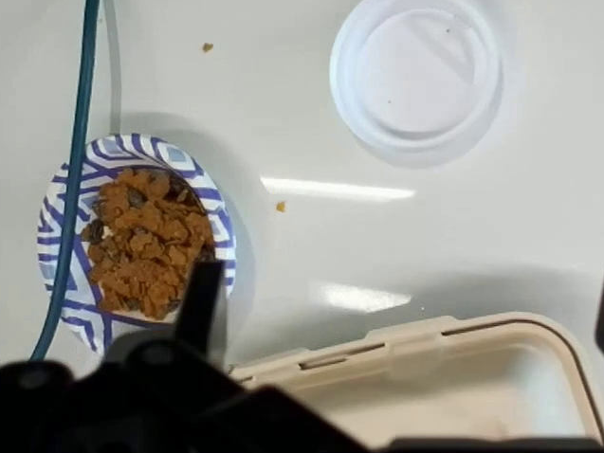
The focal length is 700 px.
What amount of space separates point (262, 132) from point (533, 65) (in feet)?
0.53

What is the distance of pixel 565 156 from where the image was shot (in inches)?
14.40

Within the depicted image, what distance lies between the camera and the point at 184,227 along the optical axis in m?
0.44

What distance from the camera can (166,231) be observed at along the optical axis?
1.478 feet

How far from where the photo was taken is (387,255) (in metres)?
0.41

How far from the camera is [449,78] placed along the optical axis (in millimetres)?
382

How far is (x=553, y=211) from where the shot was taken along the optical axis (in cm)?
37.1

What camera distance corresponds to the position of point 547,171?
14.56 inches

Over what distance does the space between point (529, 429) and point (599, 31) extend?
0.20 metres

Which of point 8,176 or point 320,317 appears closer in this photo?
point 320,317

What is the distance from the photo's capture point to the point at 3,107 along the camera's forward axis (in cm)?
51.2

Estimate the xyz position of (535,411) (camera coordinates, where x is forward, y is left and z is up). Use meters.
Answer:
(0.320, -0.105, -0.084)

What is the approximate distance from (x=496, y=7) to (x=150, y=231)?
0.818ft

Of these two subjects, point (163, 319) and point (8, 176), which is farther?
point (8, 176)

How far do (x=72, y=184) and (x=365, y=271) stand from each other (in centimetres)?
19.3

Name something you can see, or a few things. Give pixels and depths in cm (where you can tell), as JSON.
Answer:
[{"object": "box", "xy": [426, 389], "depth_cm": 34.1}, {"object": "teal cable", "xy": [84, 84]}]

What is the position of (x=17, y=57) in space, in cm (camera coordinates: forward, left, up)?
(50.1, 20.8, 12.4)

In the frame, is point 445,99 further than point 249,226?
No
